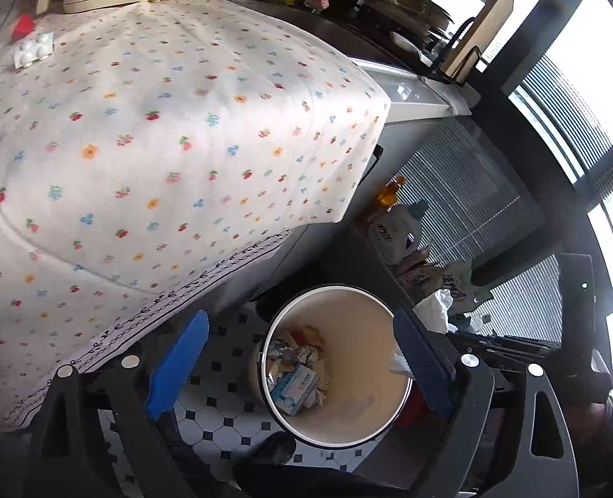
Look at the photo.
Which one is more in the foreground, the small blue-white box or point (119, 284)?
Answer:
point (119, 284)
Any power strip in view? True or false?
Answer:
False.
